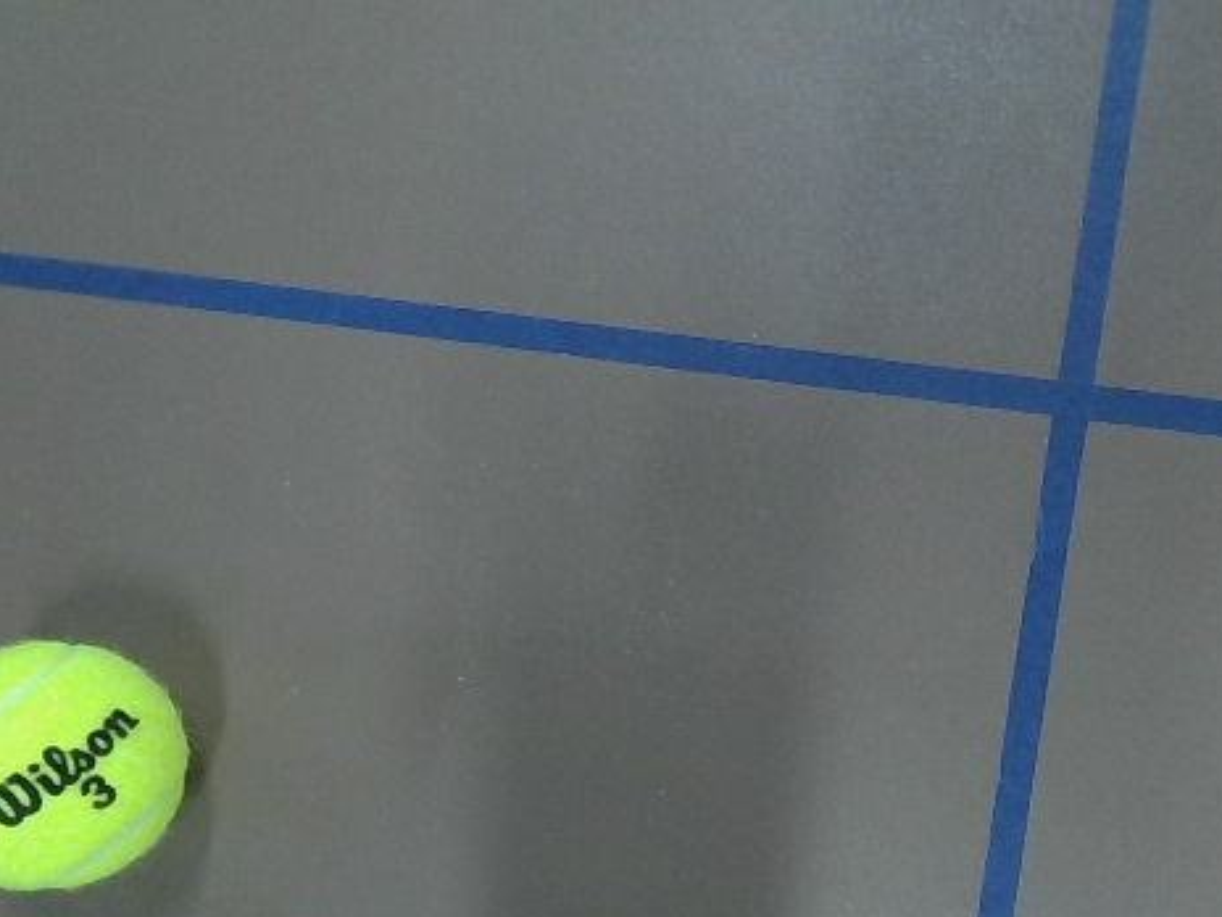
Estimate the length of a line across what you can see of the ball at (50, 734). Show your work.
Real size ≈ 6.5 cm
Edge pixels: (50, 641), (50, 886)
Size in the image = 886 - 641 = 245 px
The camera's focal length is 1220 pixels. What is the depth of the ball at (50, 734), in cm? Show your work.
Distance = focal length · real size / size in the image = 1220 · 6.5 / 245 = 32.4 cm
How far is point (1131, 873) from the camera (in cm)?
34.6
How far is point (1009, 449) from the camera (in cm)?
35.0
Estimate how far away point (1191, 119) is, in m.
0.34
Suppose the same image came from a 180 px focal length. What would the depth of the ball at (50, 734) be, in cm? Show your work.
Distance = focal length · real size / size in the image = 180 · 6.5 / 245 = 4.8 cm
